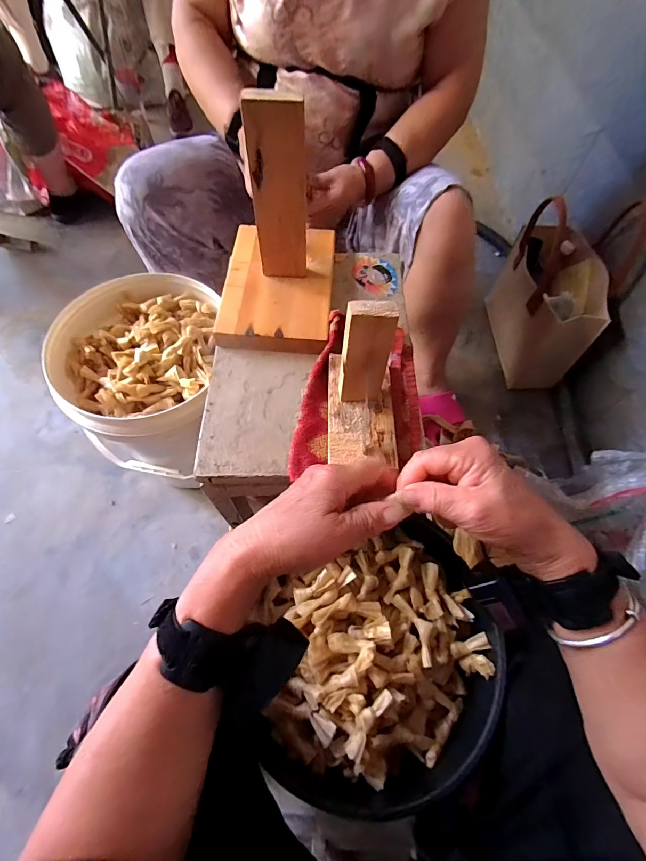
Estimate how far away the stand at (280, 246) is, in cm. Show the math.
Opposite edges: (299, 97), (268, 350)
Real size ≈ 29.1 cm
Size in the image = √((299 - 268)² + (350 - 97)²) = 255 px
Focal length ≈ 380 px
Depth = focal length · real size / size in the image = 380 · 29.1 / 255 = 43.4 cm
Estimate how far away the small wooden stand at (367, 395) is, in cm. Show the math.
Opposite edges: (362, 300), (362, 459)
Real size ≈ 15.6 cm
Size in the image = 459 - 300 = 159 px
Depth = focal length · real size / size in the image = 380 · 15.6 / 159 = 37.3 cm
